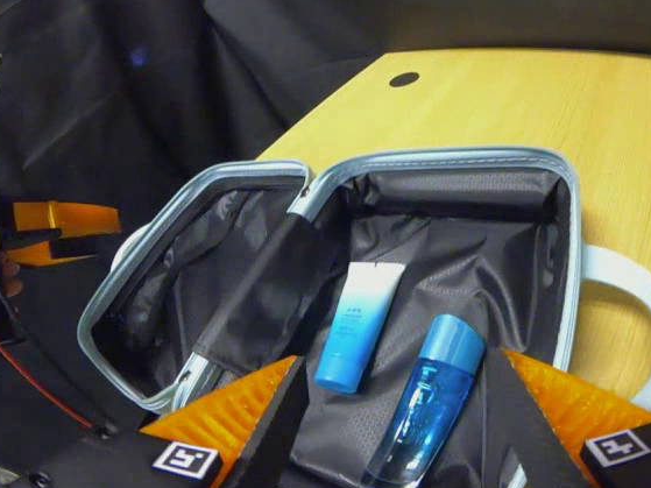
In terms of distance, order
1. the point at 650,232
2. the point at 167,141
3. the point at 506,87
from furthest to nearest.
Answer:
the point at 167,141
the point at 506,87
the point at 650,232

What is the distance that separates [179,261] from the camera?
447mm

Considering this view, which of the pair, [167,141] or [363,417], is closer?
[363,417]

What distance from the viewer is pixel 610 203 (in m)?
0.28

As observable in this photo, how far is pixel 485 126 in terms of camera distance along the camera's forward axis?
16.75 inches

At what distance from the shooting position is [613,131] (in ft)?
1.05

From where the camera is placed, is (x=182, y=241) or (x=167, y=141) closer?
(x=182, y=241)

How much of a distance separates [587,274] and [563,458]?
0.19 metres

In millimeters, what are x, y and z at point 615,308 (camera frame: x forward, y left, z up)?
(222, -217, -65)

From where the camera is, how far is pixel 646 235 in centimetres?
23.7

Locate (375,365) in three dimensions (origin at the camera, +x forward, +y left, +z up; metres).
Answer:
(0.293, -0.037, -0.114)

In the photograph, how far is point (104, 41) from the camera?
630 millimetres

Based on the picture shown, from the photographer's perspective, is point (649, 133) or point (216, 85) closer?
point (649, 133)

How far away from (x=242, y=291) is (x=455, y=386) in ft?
0.59

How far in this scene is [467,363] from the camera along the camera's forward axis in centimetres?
23.5

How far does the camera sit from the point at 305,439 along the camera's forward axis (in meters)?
0.28

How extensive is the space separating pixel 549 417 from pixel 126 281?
448 mm

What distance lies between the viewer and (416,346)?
0.28 m

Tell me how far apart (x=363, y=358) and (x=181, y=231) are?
29.8 centimetres

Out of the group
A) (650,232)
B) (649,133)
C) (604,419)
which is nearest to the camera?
(604,419)

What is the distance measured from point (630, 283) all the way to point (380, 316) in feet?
0.65

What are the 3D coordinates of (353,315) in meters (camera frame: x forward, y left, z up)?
(0.317, -0.022, -0.069)

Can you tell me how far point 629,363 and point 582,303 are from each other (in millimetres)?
70
